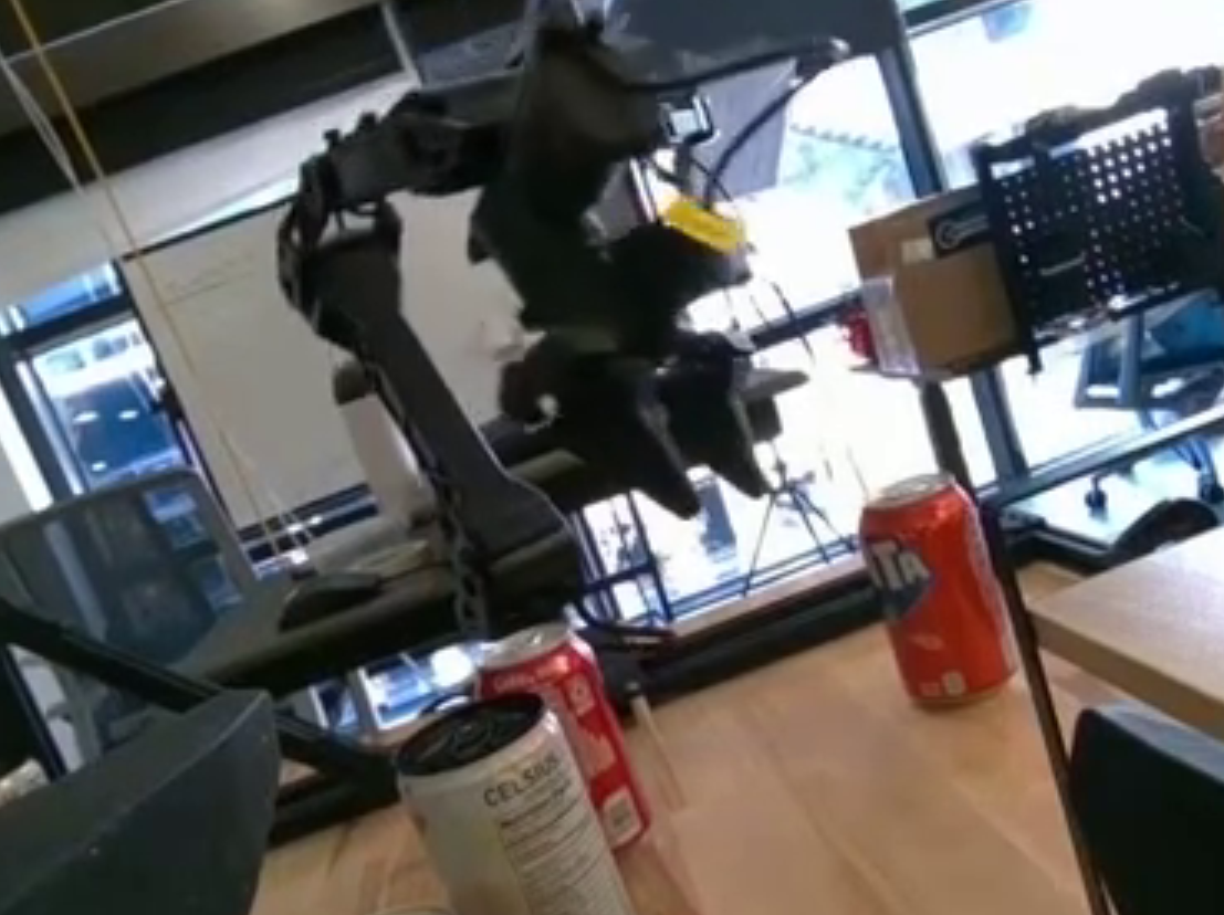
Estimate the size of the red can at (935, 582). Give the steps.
Physical size: about 12.8 cm
Edge pixels: (904, 481), (971, 700)
Size in the image = sqrt((971 - 904)^2 + (700 - 481)^2) = 229 px
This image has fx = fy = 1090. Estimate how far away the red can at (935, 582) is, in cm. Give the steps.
Distance = focal length * physical size / size in the image = 1090 * 12.8 / 229 = 60.9 cm
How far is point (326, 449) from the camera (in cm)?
350.8
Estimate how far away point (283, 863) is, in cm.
75.0
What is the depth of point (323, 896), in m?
0.67
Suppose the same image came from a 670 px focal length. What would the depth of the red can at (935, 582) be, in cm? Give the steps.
Distance = focal length * physical size / size in the image = 670 * 12.8 / 229 = 37.4 cm
